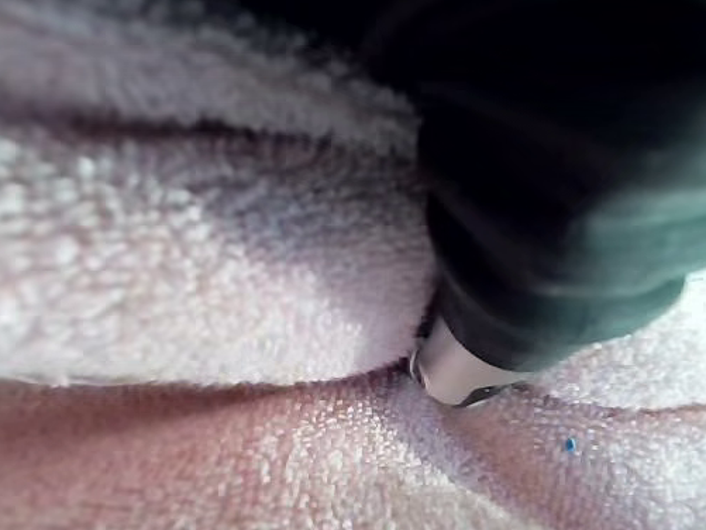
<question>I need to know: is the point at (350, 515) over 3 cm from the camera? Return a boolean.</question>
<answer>true</answer>
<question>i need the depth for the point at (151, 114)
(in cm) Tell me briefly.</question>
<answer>That's 7 cm.</answer>
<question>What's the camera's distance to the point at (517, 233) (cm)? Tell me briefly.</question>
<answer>I'd say 6 cm.</answer>
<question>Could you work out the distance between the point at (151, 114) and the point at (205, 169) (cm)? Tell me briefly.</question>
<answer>Estimated: 1 cm.</answer>
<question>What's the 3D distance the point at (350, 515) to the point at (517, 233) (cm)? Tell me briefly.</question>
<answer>Roughly 5 cm in a straight line.</answer>
